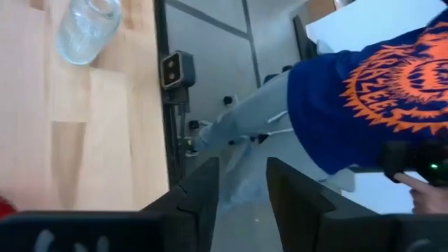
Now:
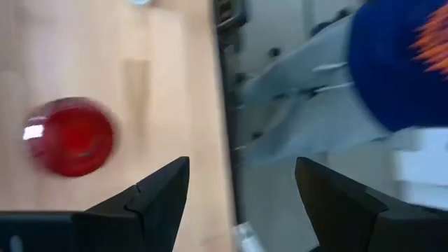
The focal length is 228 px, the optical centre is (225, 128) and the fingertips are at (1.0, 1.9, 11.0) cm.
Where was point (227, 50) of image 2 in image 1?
[172, 108]
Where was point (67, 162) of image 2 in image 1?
out of view
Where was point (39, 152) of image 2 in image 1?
out of view
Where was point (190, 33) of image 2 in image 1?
[133, 93]
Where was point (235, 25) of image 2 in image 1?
[180, 87]
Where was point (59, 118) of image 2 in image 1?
out of view
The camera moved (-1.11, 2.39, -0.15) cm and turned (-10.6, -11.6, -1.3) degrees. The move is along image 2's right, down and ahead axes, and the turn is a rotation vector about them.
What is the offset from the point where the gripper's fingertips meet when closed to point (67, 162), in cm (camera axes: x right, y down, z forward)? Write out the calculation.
Match in image 1: out of view, so can't triangulate
Estimated depth ≈ 13.1 cm
Right of the camera = (x - centre x) * depth / focal length = (67 - 225) * 13.1 / 228 = -9.1 cm
Down from the camera = (y - centre y) * depth / focal length = (162 - 128) * 13.1 / 228 = 2.0 cm
Offset = (right, down, depth) - fingertips = (-9.1, 2.0, 13.1) - (1.0, 1.9, 11.0) = (-10.1, 0.1, 2.1) cm
Between the fingers? no
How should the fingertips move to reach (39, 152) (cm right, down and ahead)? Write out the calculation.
Match in image 1: out of view, so can't triangulate
Estimated depth ≈ 12.7 cm
Right of the camera ≈ -10.5 cm
Down from the camera ≈ 1.4 cm
Offset = (right, down, depth) - fingertips = (-10.5, 1.4, 12.7) - (1.0, 1.9, 11.0) = (-11.5, -0.5, 1.7) cm
Between the fingers? no
